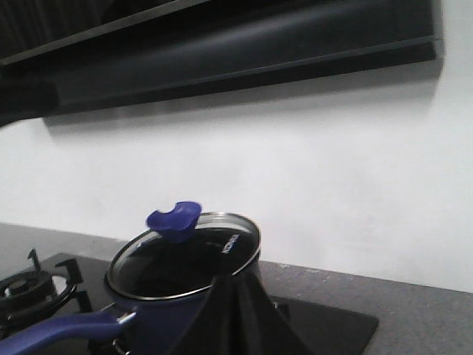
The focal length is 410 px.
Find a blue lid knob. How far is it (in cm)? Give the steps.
Location: (174, 218)
Opposite edges: (146, 221), (197, 221)
Size in pixels = 197 - 146 = 51 px
Actual size ≈ 5.5 cm
Depth = focal length · actual size / size in pixels = 410 · 5.5 / 51 = 44.2 cm
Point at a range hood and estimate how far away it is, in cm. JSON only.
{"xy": [220, 50], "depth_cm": 58.9}
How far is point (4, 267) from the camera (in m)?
0.915
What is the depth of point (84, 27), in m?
0.727
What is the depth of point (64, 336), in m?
0.341
